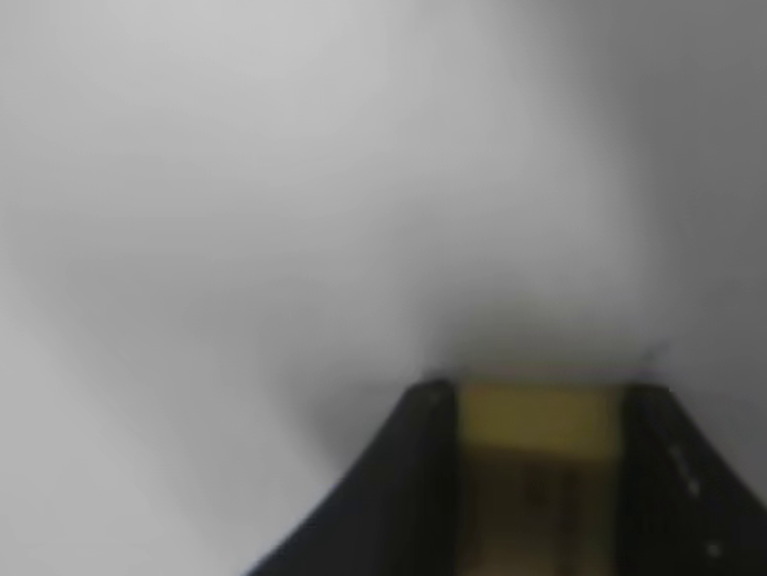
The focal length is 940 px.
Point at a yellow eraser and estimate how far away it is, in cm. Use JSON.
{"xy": [535, 515], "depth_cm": 11.1}
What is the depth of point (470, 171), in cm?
11.6
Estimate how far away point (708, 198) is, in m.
0.115
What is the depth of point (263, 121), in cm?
11.5
